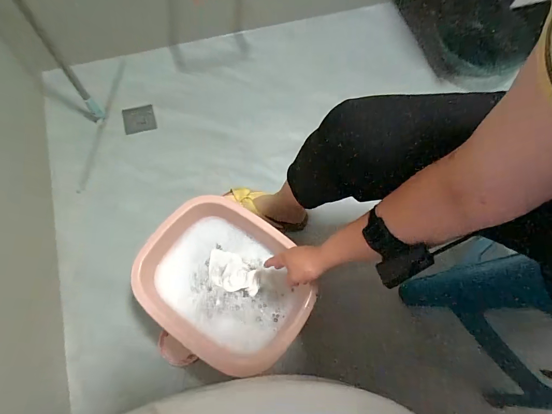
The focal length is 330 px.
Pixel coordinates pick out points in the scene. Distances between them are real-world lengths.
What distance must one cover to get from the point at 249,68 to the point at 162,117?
352 mm

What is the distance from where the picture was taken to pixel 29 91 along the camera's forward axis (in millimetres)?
1130

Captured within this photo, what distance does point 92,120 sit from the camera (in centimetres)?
103.4

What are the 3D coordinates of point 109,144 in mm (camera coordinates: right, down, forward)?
(-511, -193, 1014)

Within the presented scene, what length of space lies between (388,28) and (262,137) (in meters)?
0.875

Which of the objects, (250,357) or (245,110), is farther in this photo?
(245,110)

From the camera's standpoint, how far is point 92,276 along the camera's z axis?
0.846 meters

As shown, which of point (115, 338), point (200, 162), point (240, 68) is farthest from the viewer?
point (240, 68)

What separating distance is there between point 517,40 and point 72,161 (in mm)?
1337

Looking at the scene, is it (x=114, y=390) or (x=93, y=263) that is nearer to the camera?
(x=114, y=390)

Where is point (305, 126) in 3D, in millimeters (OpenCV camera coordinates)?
(94, -259, 1062)

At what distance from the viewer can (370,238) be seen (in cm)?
45.7

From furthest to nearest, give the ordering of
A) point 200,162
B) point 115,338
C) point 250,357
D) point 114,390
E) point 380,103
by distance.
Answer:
point 200,162 → point 115,338 → point 114,390 → point 250,357 → point 380,103

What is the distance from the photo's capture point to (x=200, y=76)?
1149 mm

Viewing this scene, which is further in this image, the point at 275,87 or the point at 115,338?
the point at 275,87

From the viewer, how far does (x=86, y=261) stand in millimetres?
854

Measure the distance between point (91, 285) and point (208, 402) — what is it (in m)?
0.513

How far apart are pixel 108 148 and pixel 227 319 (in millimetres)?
658

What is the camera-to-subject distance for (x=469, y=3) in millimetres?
830

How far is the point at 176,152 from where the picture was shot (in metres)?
1.079

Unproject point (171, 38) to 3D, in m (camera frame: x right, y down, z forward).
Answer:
(-0.409, -0.659, 1.288)

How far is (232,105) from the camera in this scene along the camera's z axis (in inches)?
43.91

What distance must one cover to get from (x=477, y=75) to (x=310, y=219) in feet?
2.550
